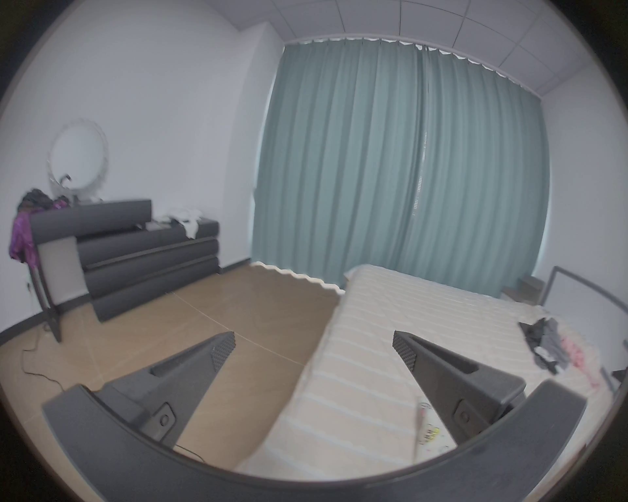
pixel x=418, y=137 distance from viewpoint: 119 cm
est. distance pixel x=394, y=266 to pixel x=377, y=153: 105 cm
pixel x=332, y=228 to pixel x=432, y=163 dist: 112 cm
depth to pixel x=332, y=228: 165 cm
